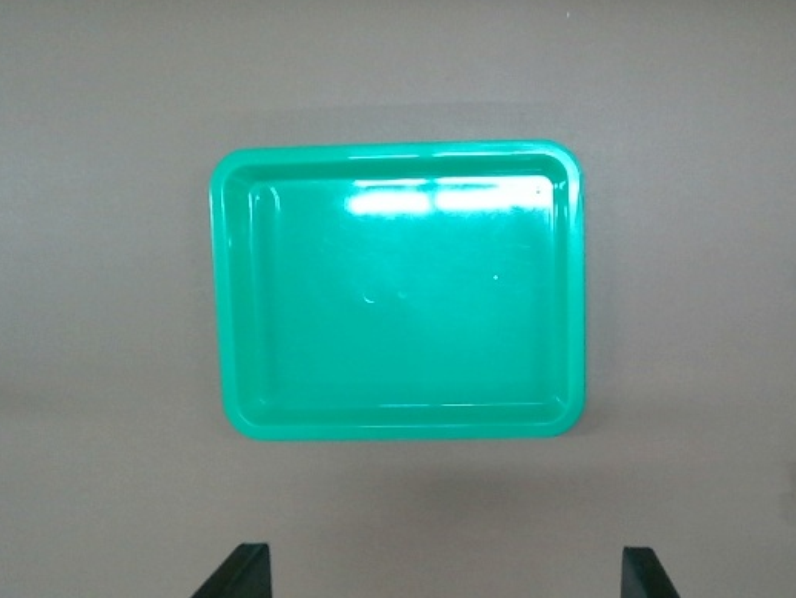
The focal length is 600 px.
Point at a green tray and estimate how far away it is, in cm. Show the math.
Position in the image: (400, 282)
Opposite edges: (218, 296), (583, 287)
Apparent size = √((583 − 218)² + (296 − 287)²) = 365 px
Real size ≈ 33.3 cm
Depth = focal length × real size ÷ apparent size = 600 × 33.3 ÷ 365 = 54.7 cm
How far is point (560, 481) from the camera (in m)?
0.578
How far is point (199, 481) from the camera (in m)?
0.591
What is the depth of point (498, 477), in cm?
58.0
